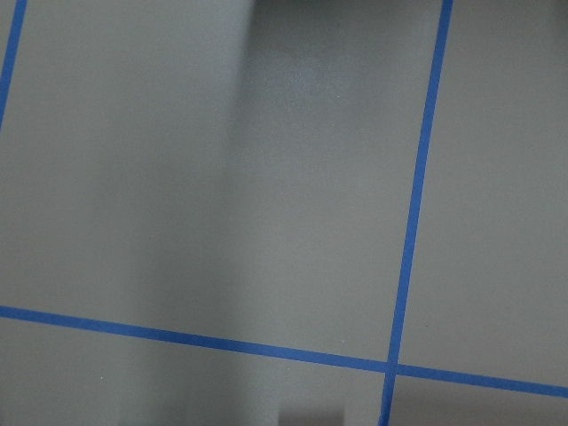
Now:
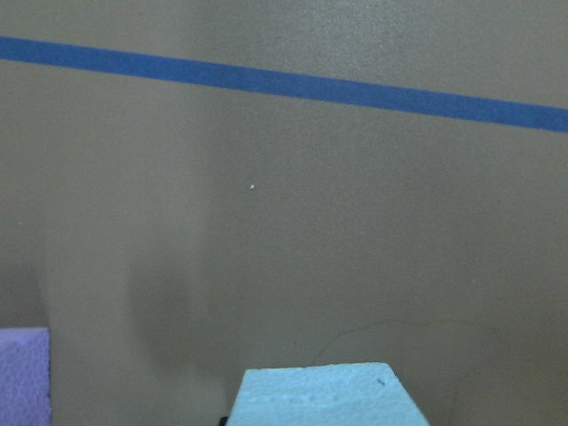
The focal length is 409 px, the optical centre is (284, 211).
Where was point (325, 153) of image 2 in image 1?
[136, 360]
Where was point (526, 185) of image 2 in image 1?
[228, 376]
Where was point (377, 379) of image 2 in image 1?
out of view
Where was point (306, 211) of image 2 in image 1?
[126, 388]
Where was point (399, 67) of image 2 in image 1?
[172, 321]
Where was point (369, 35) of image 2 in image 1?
[158, 305]
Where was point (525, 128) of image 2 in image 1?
[229, 350]
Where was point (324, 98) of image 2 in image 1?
[136, 334]
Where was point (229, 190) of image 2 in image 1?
[90, 378]
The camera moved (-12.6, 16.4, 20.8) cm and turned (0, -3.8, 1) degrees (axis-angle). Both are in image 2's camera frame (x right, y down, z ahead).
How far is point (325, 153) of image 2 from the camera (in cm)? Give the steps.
Same point in image 1: (136, 360)
Lens distortion: small
With the camera's turn undone = (136, 360) rotated by (0, 3.8, -1) degrees = (169, 359)
Parallax in y = 359 - 153 = 206 px
Pixels from centre = 359 - 211 = 148 px
Depth = (focal length * move down - pixels from centre * move ahead) / parallax = (409 * 16.4 - 148 * 20.8) / 206 = (6707.6 - 3078.4) / 206 = 3629.2 / 206 = 17.6 cm
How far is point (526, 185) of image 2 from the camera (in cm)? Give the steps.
Same point in image 1: (228, 376)
Lens distortion: small
With the camera's turn undone = (228, 376) rotated by (0, 3.8, -1) degrees = (258, 376)
Parallax in x = 258 - 526 = -268 px
Pixels from centre = 258 - 284 = -26 px
Depth = (focal length * move right - pixels from centre * move ahead) / parallax = (409 * (-12.6) - (-26) * 20.8) / (-268) = (-5153.4 - (-540.8)) / (-268) = -4612.6 / (-268) = 17.2 cm
